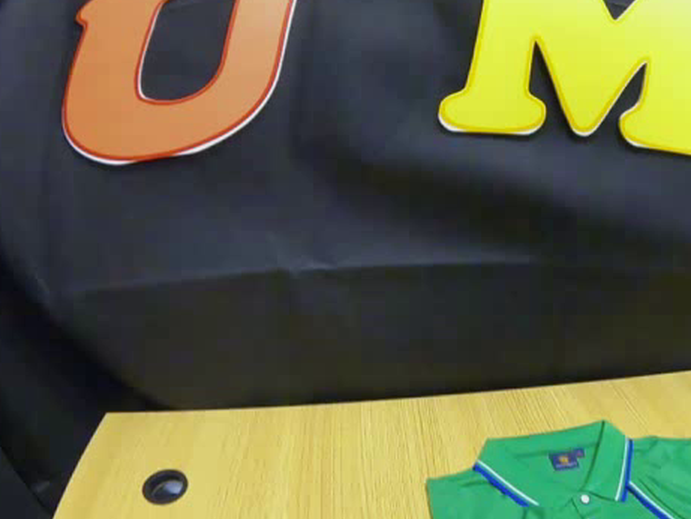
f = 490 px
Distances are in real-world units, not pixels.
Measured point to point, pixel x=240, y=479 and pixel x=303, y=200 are 314 millimetres apart.
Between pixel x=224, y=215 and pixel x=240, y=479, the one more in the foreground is pixel x=240, y=479.
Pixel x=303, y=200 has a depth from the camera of 497 millimetres.
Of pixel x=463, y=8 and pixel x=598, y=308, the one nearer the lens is pixel x=463, y=8.
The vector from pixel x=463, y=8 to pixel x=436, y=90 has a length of 111 millimetres.
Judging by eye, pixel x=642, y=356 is 524 millimetres from the camera.
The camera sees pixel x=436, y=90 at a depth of 462 millimetres.
